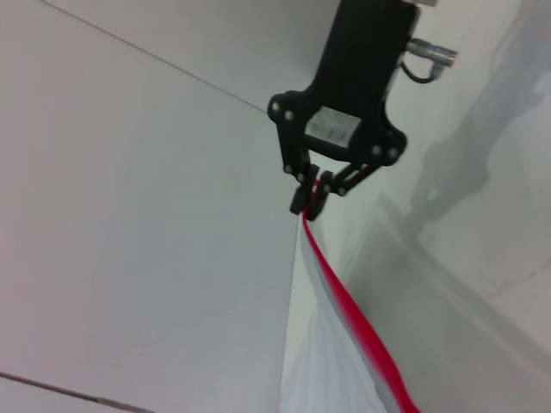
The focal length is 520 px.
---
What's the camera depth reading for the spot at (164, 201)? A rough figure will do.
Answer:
approx. 57 cm
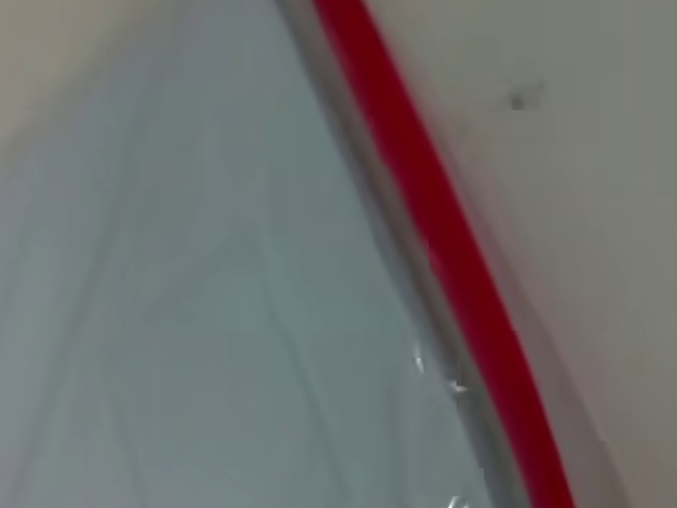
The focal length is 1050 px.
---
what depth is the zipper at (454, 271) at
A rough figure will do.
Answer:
approx. 26 cm
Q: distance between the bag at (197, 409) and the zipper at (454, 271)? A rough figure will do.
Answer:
approx. 9 cm
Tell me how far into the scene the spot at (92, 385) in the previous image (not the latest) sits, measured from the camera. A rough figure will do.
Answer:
approx. 46 cm
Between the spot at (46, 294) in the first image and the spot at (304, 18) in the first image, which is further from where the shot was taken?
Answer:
the spot at (304, 18) in the first image
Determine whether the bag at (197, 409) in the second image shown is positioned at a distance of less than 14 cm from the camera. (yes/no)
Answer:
no
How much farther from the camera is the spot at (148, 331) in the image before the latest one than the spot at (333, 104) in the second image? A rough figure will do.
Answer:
19 cm
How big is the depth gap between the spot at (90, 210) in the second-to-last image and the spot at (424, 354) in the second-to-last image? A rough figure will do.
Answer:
approx. 17 cm
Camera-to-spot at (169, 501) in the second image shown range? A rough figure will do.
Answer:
approx. 29 cm
